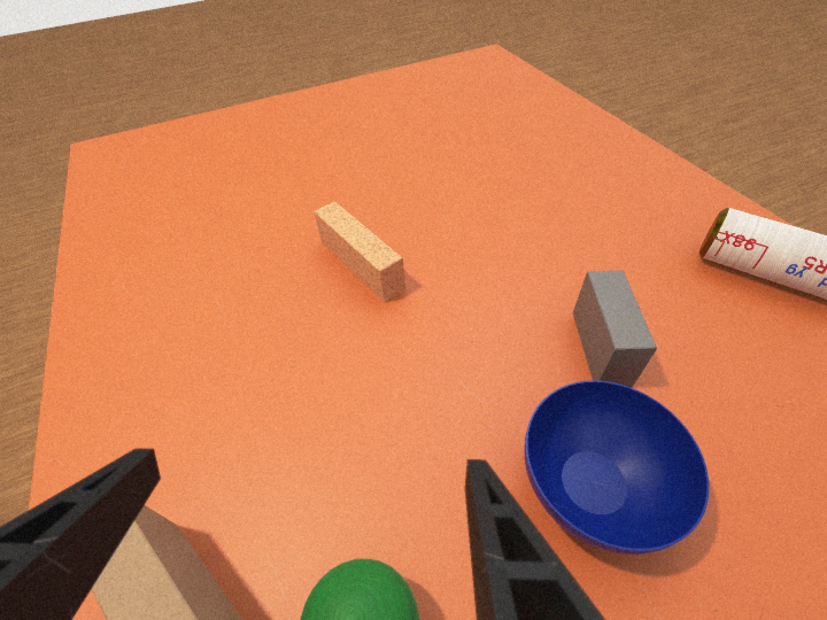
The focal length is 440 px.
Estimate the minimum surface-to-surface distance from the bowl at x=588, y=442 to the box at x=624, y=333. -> Roughly 2.5 cm
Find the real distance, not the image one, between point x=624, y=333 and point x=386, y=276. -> Roughly 21.1 cm
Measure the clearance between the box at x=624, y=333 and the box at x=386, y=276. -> Roughly 16.5 cm
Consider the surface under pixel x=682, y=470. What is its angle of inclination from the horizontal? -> Roughly 68°
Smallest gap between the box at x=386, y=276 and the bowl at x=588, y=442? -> Roughly 18.6 cm
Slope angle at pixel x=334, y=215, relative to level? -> Roughly 0°
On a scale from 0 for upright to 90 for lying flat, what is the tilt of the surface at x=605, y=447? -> Roughly 58°
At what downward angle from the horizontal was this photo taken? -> Roughly 50°
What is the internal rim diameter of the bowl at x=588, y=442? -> Roughly 10.8 cm
